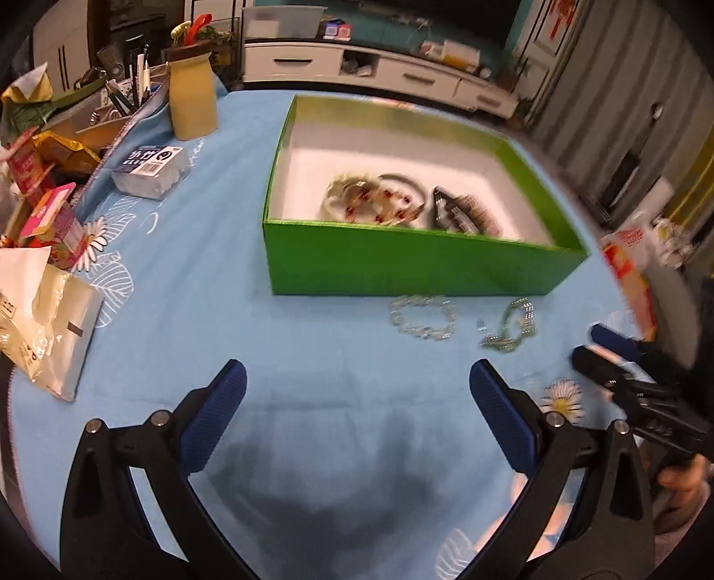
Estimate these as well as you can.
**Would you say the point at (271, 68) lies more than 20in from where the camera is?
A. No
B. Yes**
B. Yes

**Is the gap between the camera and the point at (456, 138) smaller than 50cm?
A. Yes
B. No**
A. Yes

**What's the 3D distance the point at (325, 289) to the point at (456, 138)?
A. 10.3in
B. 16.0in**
A. 10.3in

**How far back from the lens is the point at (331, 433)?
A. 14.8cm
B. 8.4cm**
A. 14.8cm

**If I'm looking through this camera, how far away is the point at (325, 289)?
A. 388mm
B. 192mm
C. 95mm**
B. 192mm

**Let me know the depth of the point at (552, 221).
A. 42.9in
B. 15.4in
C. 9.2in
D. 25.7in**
C. 9.2in

